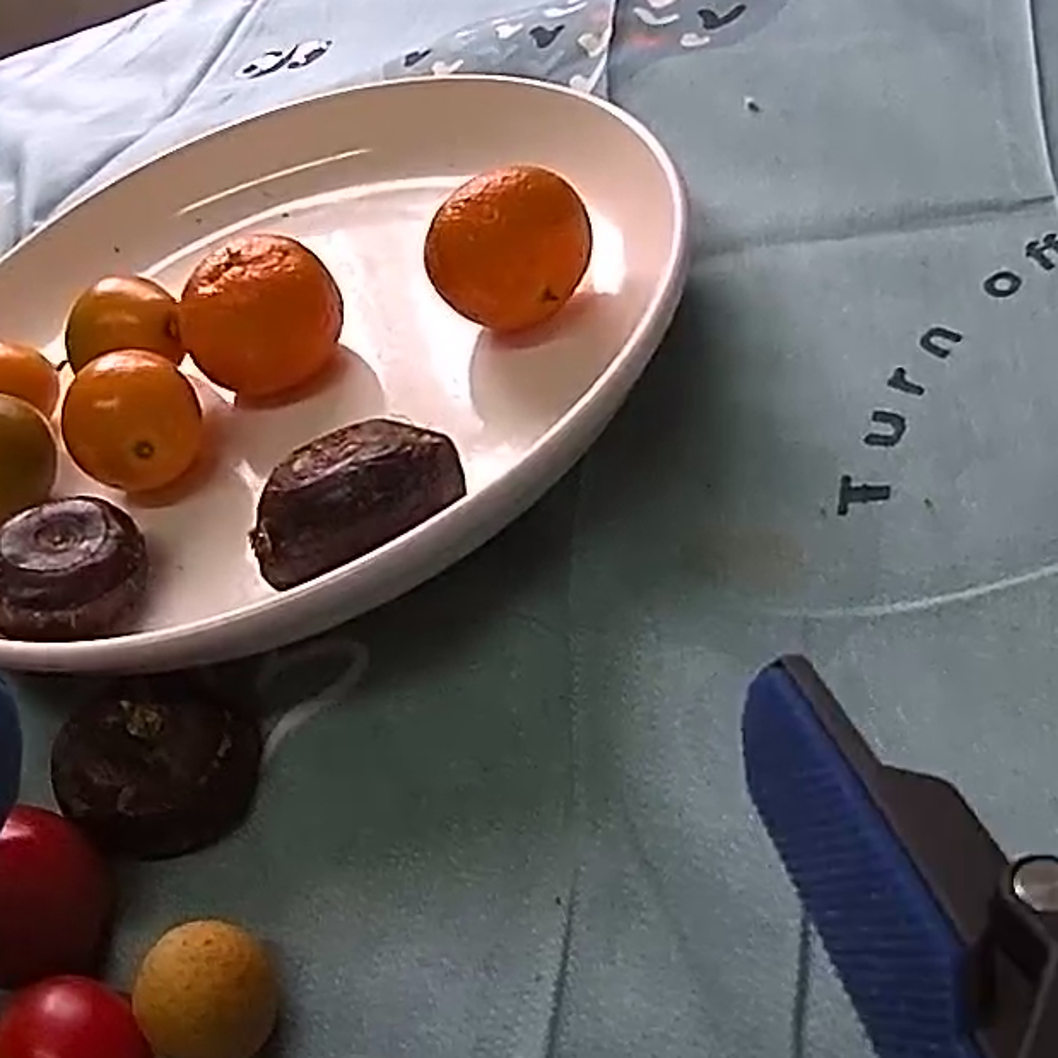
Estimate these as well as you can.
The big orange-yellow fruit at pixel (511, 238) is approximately 0.044 m in width.
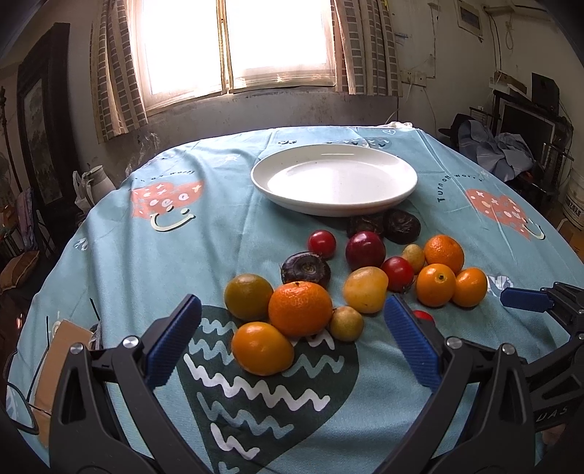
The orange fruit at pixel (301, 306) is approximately 0.045 m in width.
